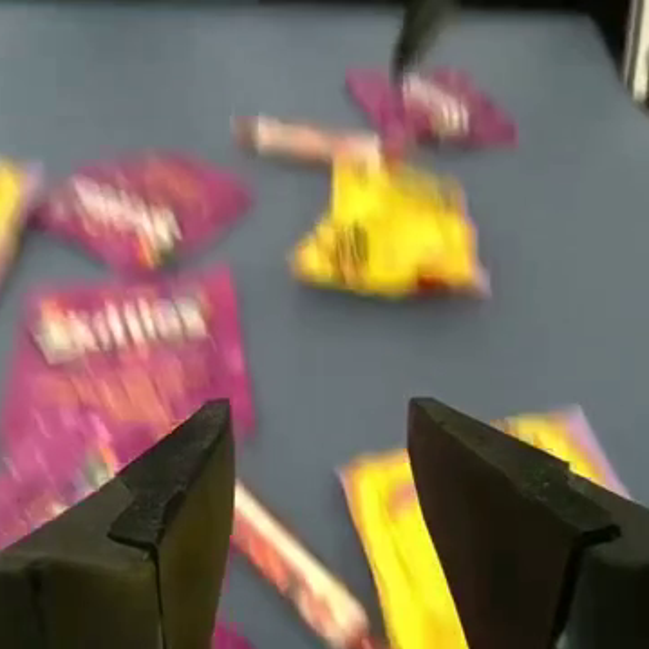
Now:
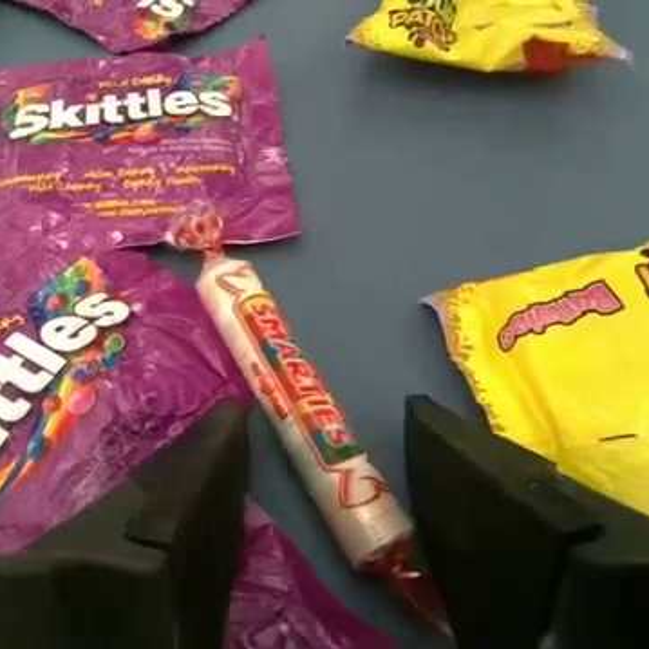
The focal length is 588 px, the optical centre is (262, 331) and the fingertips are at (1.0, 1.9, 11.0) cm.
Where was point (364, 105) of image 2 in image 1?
[302, 317]
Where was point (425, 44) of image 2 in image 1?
[343, 276]
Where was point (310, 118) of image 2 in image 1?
[264, 326]
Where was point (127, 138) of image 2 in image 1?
[128, 350]
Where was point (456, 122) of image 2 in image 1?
[368, 329]
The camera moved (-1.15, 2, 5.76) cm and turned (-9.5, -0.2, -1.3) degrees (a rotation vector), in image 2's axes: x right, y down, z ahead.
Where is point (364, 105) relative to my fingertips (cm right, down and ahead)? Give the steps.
Match in image 1: (302, 317)
Lens distortion: small
With the camera's turn undone = (302, 317) rotated by (9.5, 0.2, 1.3) degrees = (306, 219)
Parallax in y = 219 - 105 = 114 px
Pixels from centre = 219 - 331 = -112 px
Depth = (focal length · move down - pixels from centre · move ahead) / parallax = (588 · 2 - (-112) · 5.76) / 114 = (1176 - (-645.12)) / 114 = 1821.12 / 114 = 16.0 cm
Right of the camera = (x - centre x) · depth / focal length = (364 - 262) · 16.0 / 588 = 2.8 cm
Down from the camera = (y - centre y) · depth / focal length = (105 - 331) · 16.0 / 588 = -6.1 cm
Offset = (right, down, depth) - fingertips = (2.8, -6.1, 16.0) - (1.0, 1.9, 11.0) = (1.8, -8.0, 5.0) cm
Between the fingers? no
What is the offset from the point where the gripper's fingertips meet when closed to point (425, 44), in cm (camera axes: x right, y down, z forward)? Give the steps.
Match in image 1: (343, 276)
Lens distortion: small
With the camera's turn undone = (343, 276) rotated by (9.5, 0.2, 1.3) degrees = (350, 177)
Parallax in y = 177 - 44 = 133 px
Pixels from centre = 177 - 331 = -154 px
Depth = (focal length · move down - pixels from centre · move ahead) / parallax = (588 · 2 - (-154) · 5.76) / 133 = (1176 - (-887.04)) / 133 = 2063.04 / 133 = 15.5 cm
Right of the camera = (x - centre x) · depth / focal length = (425 - 262) · 15.5 / 588 = 4.3 cm
Down from the camera = (y - centre y) · depth / focal length = (44 - 331) · 15.5 / 588 = -7.6 cm
Offset = (right, down, depth) - fingertips = (4.3, -7.6, 15.5) - (1.0, 1.9, 11.0) = (3.3, -9.5, 4.5) cm
Between the fingers? no
